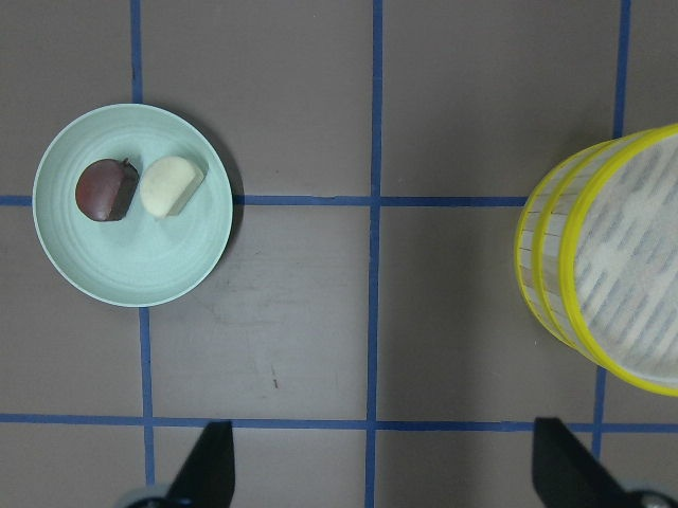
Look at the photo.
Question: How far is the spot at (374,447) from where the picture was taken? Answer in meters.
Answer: Maybe 0.529m.

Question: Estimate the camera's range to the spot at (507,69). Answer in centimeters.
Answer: It's 48.5cm away.

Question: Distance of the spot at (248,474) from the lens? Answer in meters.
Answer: Somewhere near 0.536m.

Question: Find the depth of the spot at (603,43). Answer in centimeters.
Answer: Close to 48.1cm.

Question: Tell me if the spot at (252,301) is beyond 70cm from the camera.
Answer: No

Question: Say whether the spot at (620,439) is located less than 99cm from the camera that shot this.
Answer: Yes

